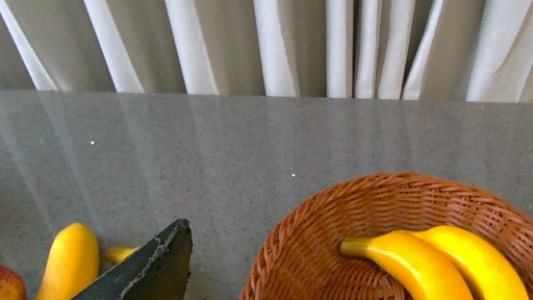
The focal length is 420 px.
How far is the apple at (13, 281) beyond where the jaws currently end, along the gripper axis, in metres?
Approx. 0.142 meters
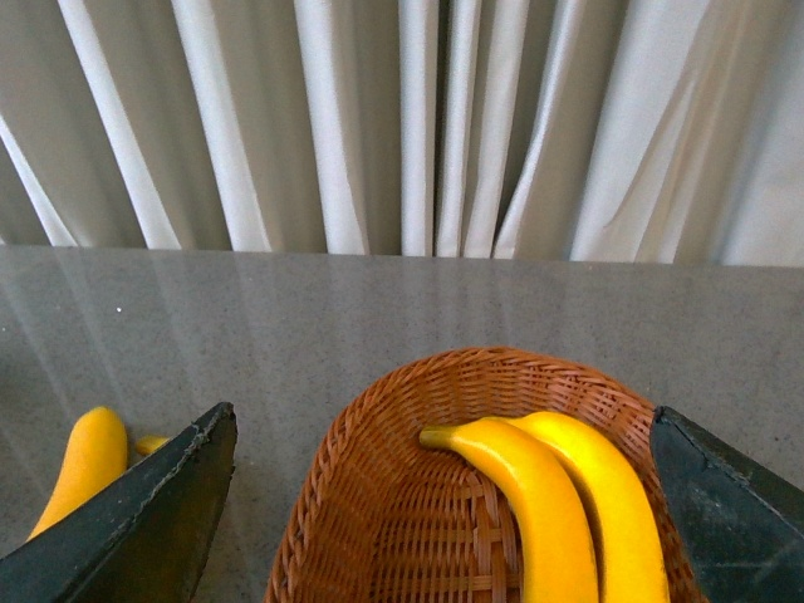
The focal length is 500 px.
How far is the basket at (395, 521) beyond where the jaws currently end, along the gripper axis, in metres?
Approx. 0.136 meters
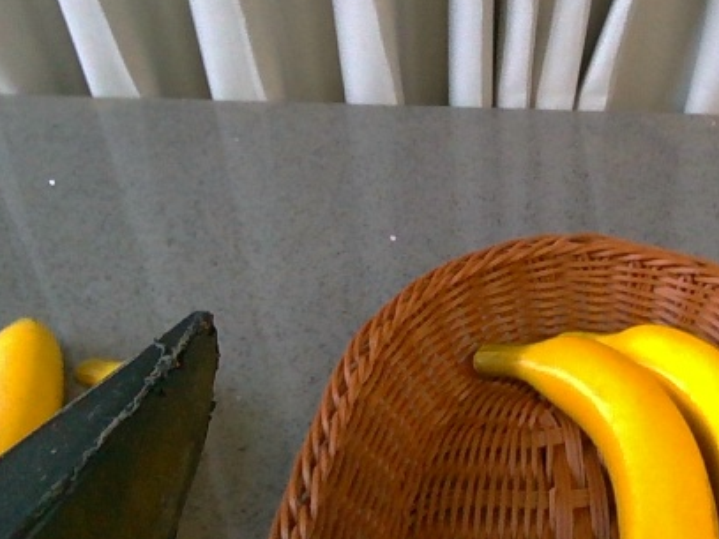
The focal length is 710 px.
How far is the basket at (440, 478) beyond where the jaws currently end, along the gripper axis, in metres?
Approx. 0.137 meters
